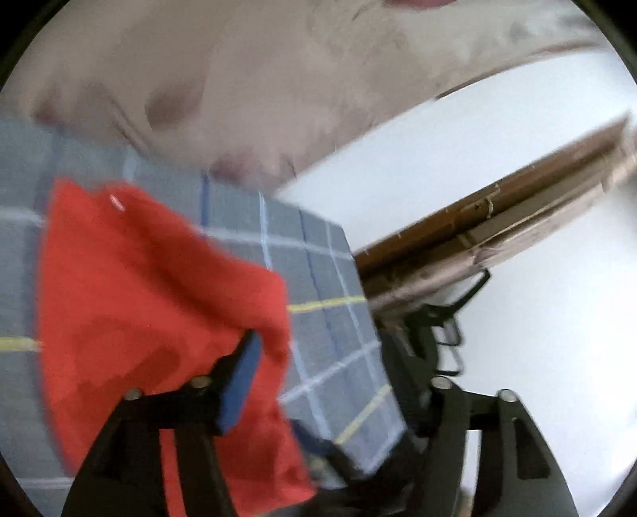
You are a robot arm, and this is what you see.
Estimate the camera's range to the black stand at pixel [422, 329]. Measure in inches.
That's 45.4 inches.

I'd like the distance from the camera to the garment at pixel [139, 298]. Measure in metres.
I'd estimate 0.161 metres.

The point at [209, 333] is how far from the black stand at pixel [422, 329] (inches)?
They're about 46.1 inches apart.

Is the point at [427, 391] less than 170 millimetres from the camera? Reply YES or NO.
YES

